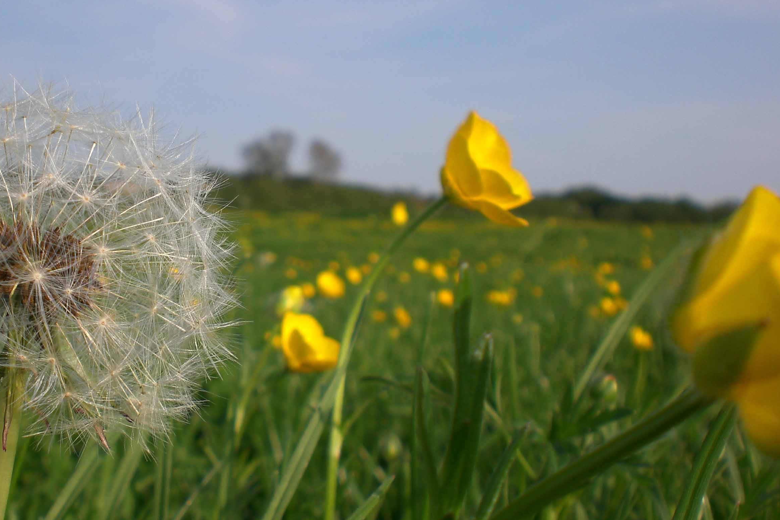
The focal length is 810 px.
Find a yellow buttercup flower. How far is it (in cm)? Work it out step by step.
Pixel: (483, 173)
Opposite edges: (459, 126), (510, 224)
Size in the image = √((510 - 459)² + (224 - 126)²) = 110 px
Actual size ≈ 2.0 cm
Depth = focal length × actual size / size in the image = 810 × 2.0 / 110 = 14.7 cm
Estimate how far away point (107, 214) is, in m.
0.13
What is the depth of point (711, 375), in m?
0.07
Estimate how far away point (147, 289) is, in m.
0.13
